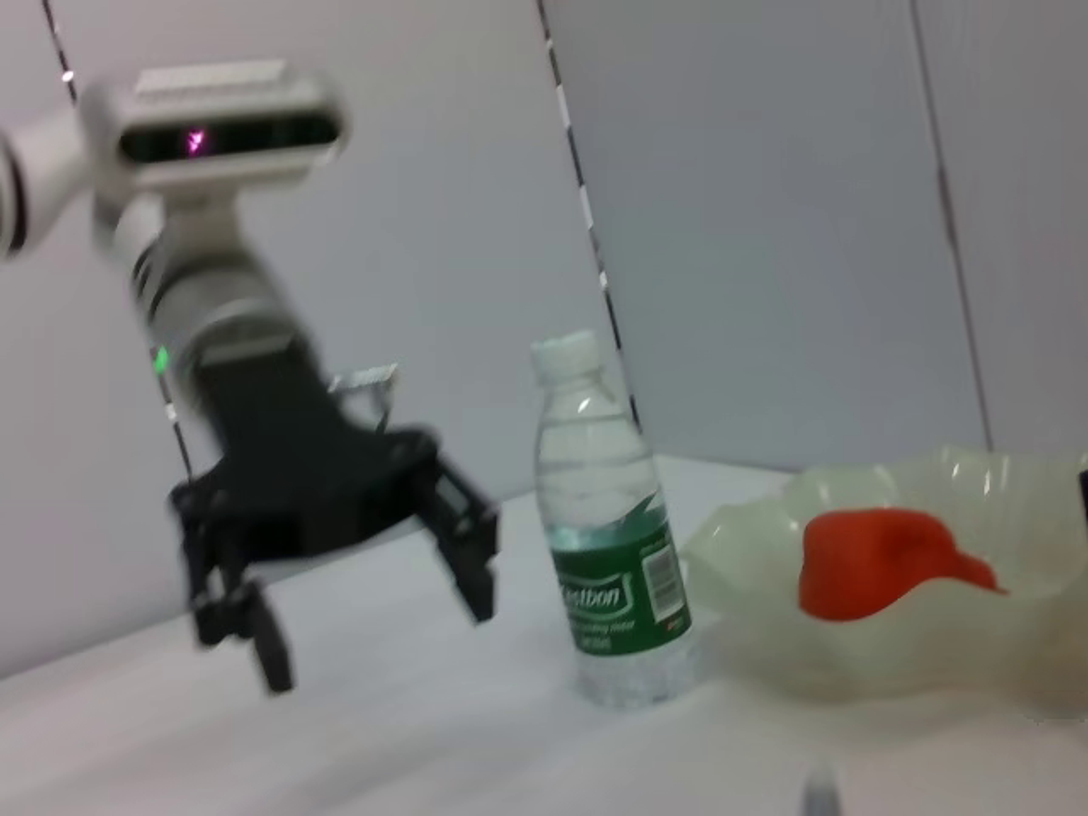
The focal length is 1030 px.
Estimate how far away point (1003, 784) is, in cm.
36.5
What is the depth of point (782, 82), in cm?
71.2
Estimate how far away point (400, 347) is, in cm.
91.4
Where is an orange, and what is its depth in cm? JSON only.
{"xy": [884, 563], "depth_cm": 45.9}
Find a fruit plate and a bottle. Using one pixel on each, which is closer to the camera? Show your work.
Fruit plate: pixel (748, 544), depth ≈ 55.1 cm
Bottle: pixel (611, 544), depth ≈ 46.4 cm
Depths: 46.4 < 55.1
Closer: bottle
